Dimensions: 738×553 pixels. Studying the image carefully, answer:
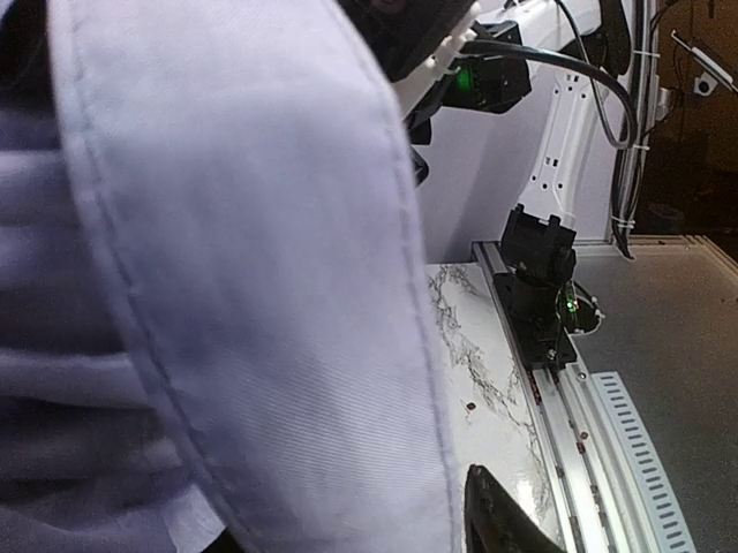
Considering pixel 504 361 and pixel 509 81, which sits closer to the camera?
pixel 509 81

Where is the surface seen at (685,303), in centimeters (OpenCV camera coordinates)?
(49.3, 3.0, 48.7)

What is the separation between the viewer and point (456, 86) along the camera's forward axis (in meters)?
0.223

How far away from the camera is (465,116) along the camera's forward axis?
56.0cm

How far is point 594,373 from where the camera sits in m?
0.405

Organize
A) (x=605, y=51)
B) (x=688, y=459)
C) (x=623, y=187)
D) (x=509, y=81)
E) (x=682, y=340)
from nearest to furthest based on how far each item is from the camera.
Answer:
(x=509, y=81)
(x=688, y=459)
(x=605, y=51)
(x=682, y=340)
(x=623, y=187)

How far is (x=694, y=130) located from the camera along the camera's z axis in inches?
73.98

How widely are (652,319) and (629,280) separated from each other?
0.102 metres

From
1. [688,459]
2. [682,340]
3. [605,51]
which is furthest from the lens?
[682,340]

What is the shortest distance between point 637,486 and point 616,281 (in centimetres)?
36.6

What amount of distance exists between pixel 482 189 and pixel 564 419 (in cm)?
40.9

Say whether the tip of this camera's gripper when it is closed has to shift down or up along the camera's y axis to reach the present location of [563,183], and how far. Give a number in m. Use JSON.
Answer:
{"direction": "up", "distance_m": 0.165}

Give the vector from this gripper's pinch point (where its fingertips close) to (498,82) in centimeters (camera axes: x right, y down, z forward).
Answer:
(7.8, -18.4, 12.8)

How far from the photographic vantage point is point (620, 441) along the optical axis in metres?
0.322

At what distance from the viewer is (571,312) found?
0.498 metres

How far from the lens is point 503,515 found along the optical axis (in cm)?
6.6

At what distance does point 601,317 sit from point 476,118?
354 mm

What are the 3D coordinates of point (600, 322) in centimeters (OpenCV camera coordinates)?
(31.0, 5.2, 47.8)

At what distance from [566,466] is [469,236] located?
45.0cm

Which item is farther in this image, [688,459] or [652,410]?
[652,410]

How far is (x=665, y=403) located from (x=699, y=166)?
8.981ft

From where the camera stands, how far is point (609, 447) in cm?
32.0

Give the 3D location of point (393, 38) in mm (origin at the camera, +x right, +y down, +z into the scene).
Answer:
(5, -70, 95)

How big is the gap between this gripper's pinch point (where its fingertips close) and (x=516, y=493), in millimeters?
274

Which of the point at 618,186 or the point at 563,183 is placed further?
the point at 618,186

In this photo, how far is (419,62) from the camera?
10.3cm
